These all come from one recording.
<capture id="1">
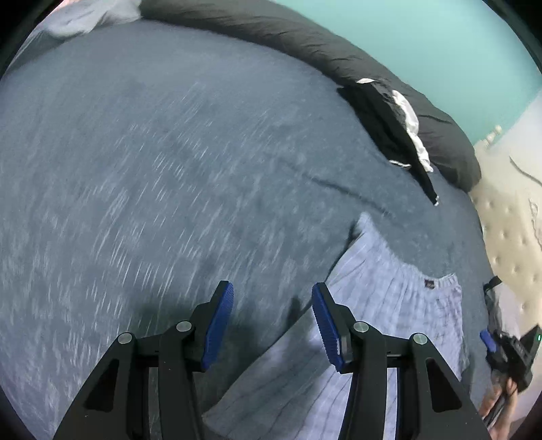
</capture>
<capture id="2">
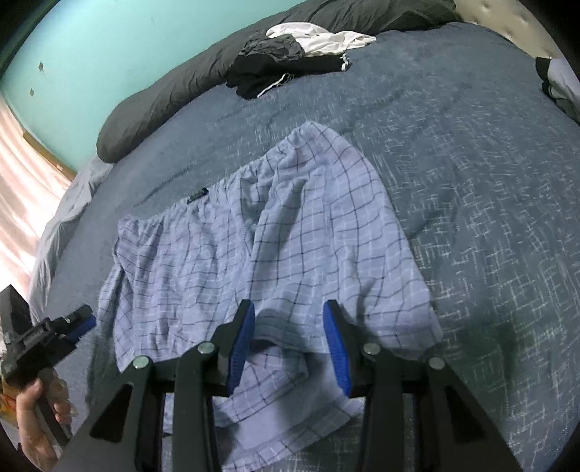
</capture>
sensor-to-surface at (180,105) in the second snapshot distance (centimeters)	69
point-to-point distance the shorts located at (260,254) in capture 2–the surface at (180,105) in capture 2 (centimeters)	89
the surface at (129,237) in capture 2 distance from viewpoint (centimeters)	26
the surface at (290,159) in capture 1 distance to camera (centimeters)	23
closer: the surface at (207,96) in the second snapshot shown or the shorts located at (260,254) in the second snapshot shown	shorts located at (260,254) in the second snapshot shown
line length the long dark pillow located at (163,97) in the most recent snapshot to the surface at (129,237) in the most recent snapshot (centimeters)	77
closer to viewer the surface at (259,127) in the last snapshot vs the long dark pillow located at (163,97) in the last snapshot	surface at (259,127) in the last snapshot
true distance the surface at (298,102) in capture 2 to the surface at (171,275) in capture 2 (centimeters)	31
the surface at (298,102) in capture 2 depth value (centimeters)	30
